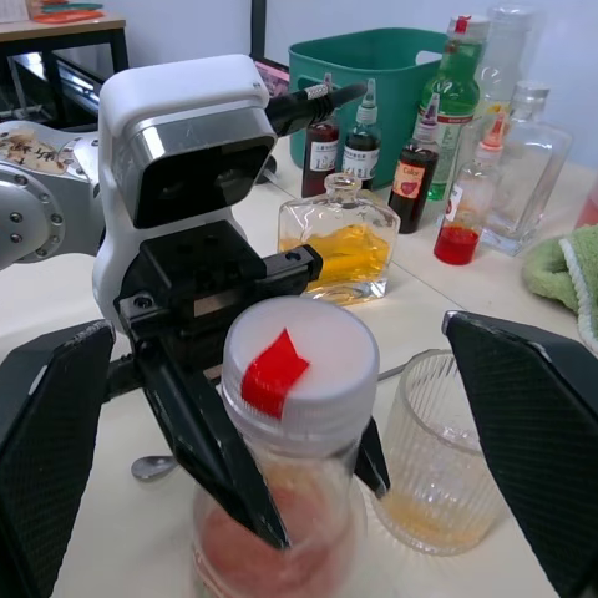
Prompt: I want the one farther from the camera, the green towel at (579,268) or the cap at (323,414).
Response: green towel

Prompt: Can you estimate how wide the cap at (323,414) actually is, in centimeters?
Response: 3.7

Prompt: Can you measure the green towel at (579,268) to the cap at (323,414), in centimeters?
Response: 39.5

